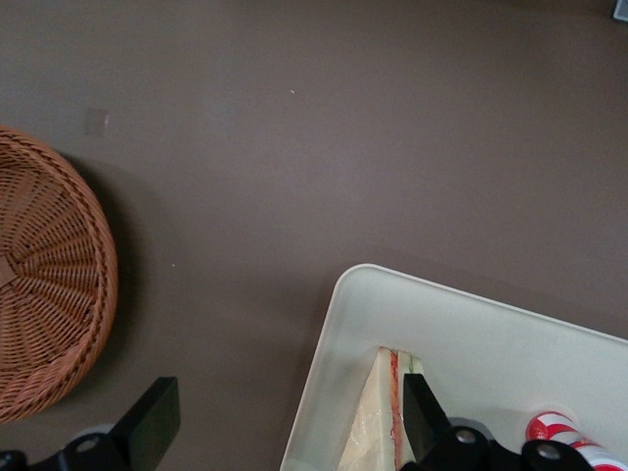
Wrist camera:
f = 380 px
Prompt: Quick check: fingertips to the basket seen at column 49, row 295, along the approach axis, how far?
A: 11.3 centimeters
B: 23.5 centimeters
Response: B

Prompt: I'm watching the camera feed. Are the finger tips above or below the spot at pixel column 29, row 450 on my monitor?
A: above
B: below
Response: A

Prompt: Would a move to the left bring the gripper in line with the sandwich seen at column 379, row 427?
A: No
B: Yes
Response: A

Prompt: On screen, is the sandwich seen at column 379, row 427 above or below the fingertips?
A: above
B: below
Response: B

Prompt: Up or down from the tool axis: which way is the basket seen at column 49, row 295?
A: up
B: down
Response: B

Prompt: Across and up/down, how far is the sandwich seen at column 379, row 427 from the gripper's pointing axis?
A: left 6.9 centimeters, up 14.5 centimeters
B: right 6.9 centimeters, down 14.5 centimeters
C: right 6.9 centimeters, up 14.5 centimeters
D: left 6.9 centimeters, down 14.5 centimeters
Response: B

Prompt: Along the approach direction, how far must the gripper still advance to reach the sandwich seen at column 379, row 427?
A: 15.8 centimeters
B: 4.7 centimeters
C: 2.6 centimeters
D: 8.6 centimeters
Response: A

